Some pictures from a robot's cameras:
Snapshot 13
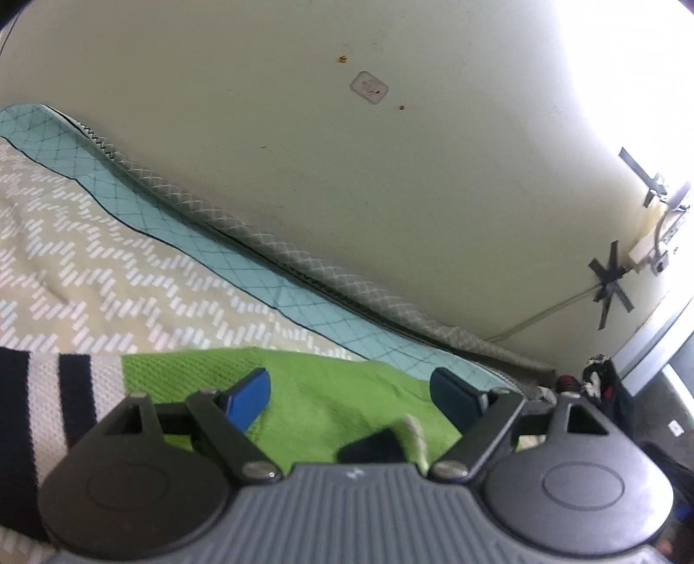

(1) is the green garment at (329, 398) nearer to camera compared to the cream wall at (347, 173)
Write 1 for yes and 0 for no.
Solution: 1
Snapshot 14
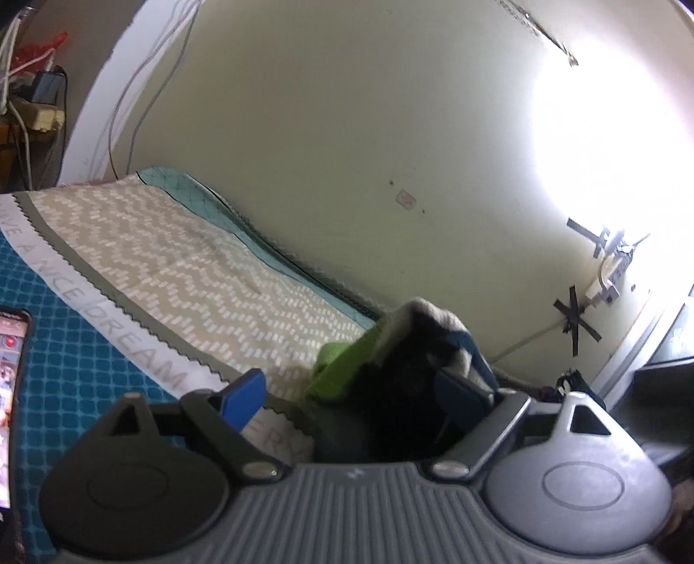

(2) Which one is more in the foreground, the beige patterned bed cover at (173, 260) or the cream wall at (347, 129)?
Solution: beige patterned bed cover
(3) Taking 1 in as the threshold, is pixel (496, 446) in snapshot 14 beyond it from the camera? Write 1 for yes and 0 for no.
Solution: 1
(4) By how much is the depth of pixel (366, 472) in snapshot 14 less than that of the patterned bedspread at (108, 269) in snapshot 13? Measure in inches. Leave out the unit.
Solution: 5.1
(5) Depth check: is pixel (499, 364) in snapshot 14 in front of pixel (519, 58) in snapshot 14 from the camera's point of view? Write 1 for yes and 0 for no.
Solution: 0
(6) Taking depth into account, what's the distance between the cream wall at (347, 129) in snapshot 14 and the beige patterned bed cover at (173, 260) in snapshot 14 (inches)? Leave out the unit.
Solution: 15.2
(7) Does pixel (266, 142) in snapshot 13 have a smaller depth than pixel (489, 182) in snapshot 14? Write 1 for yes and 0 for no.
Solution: 1
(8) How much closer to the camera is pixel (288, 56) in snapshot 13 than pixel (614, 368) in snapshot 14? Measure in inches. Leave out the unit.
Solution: 17.7
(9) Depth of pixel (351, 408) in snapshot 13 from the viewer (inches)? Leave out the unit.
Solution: 8.8
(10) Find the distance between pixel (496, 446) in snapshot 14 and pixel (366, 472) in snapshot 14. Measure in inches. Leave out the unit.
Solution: 1.3
